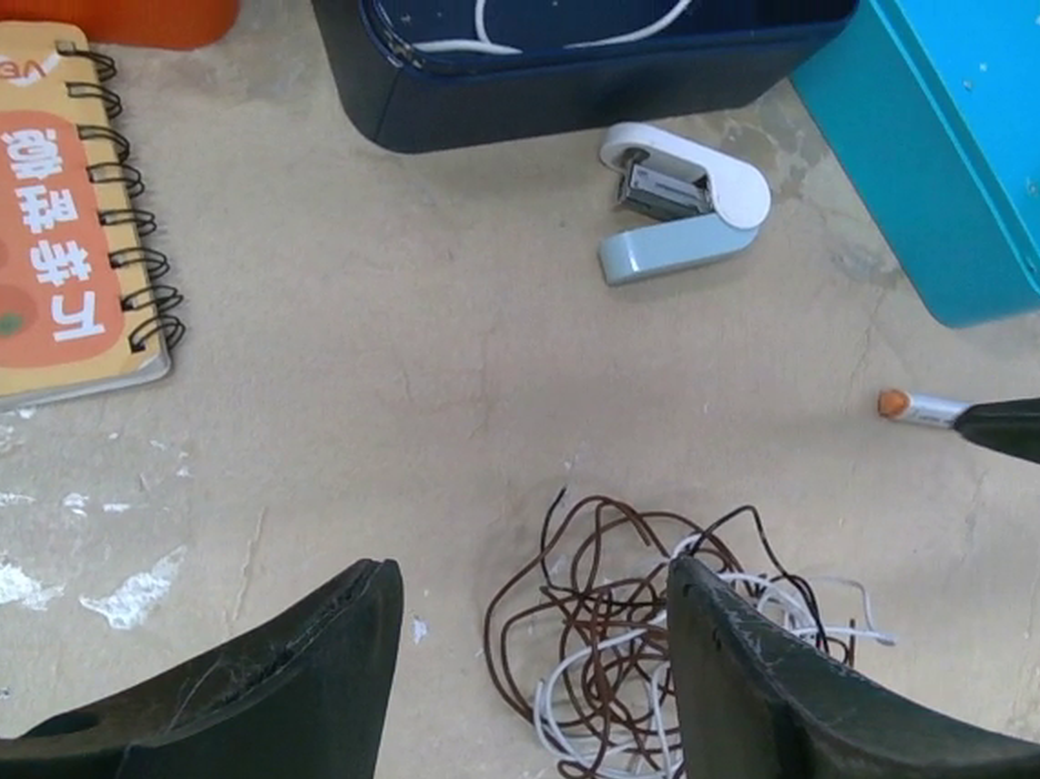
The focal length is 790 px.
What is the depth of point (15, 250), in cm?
21.8
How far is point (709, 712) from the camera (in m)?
0.10
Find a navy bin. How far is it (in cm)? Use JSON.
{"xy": [428, 101], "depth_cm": 23.6}
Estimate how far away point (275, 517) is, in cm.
25.1
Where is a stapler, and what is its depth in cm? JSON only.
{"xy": [687, 186], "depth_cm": 29.2}
